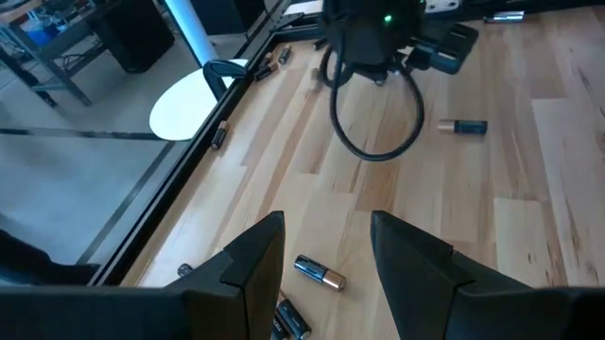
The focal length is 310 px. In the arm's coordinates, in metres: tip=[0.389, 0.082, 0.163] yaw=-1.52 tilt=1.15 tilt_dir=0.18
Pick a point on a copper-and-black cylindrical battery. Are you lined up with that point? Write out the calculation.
Copper-and-black cylindrical battery: pixel (297, 325)
Spot straight below the gripper: below the image
Error right in the image ≈ -0.065 m
Error up in the image ≈ 0.021 m
Image right, in the arm's axes = (cos(yaw), sin(yaw)) = (cos(-1.52), sin(-1.52)) = (0.051, -0.999)
Image up, in the arm's axes = (-sin(yaw), cos(yaw)) = (0.999, 0.051)
Move = error right · image right + error up · image up = -0.065 · (0.051, -0.999) + 0.021 · (0.999, 0.051) = (0.018, 0.066) m
Target = tip + move = (0.389, 0.082) + (0.018, 0.066) = (0.407, 0.148) m
Length of the move = √(0.018² + 0.066²) = 0.068 m
Lined up (within 0.02 m)? 0.068 ≥ 0.02, so no
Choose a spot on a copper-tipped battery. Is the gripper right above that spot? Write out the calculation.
Copper-tipped battery: pixel (314, 269)
Spot straight below the gripper: below the image
Error right in the image ≈ -0.050 m
Error up in the image ≈ 0.068 m
Image right, in the arm's axes = (cos(yaw), sin(yaw)) = (cos(-1.52), sin(-1.52)) = (0.051, -0.999)
Image up, in the arm's axes = (-sin(yaw), cos(yaw)) = (0.999, 0.051)
Move = error right · image right + error up · image up = -0.050 · (0.051, -0.999) + 0.068 · (0.999, 0.051) = (0.065, 0.053) m
Target = tip + move = (0.389, 0.082) + (0.065, 0.053) = (0.454, 0.135) m
Length of the move = √(0.065² + 0.053²) = 0.084 m
Lined up (within 0.02 m)? 0.084 ≥ 0.02, so no
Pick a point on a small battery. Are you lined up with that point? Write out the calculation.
Small battery: pixel (221, 132)
Spot straight below the gripper: below the image
Error right in the image ≈ -0.183 m
Error up in the image ≈ 0.298 m
Image right, in the arm's axes = (cos(yaw), sin(yaw)) = (cos(-1.52), sin(-1.52)) = (0.051, -0.999)
Image up, in the arm's axes = (-sin(yaw), cos(yaw)) = (0.999, 0.051)
Move = error right · image right + error up · image up = -0.183 · (0.051, -0.999) + 0.298 · (0.999, 0.051) = (0.288, 0.198) m
Target = tip + move = (0.389, 0.082) + (0.288, 0.198) = (0.677, 0.280) m
Length of the move = √(0.288² + 0.198²) = 0.349 m
Lined up (within 0.02 m)? 0.349 ≥ 0.02, so no
